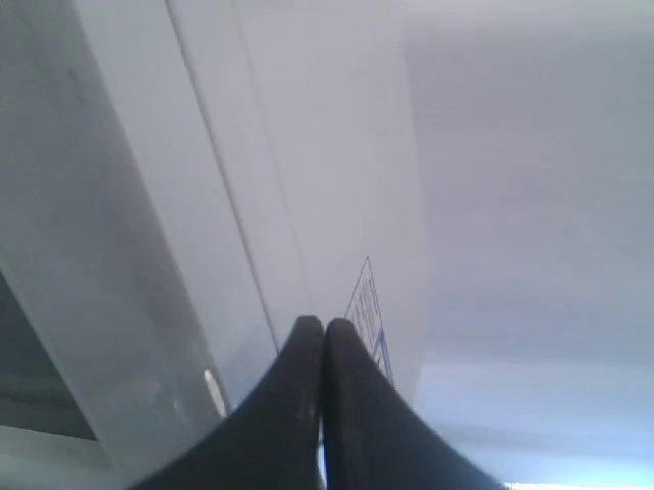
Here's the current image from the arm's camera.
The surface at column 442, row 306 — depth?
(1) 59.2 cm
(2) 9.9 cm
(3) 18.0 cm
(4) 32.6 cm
1
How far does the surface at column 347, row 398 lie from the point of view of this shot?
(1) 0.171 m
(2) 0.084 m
2
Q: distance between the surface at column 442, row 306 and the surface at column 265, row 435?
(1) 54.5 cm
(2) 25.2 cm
1
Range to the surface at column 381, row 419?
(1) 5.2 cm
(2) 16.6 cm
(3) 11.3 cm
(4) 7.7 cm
4
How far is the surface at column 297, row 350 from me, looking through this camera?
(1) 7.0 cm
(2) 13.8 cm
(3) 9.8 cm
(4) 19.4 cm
3
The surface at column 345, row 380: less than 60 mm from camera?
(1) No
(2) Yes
1
